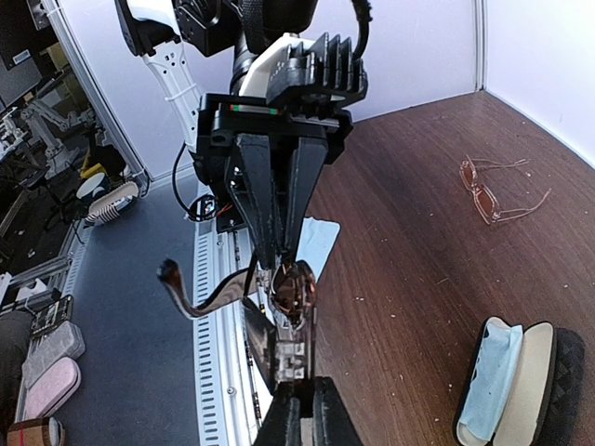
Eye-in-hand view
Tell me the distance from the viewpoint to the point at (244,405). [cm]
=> ~34.9 cm
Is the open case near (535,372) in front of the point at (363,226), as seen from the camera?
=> yes
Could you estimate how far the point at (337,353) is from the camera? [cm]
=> ~37.6 cm
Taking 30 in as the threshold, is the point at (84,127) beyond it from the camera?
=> yes
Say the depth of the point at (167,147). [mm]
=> ~753 mm
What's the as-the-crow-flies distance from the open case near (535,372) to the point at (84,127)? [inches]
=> ~56.2 in
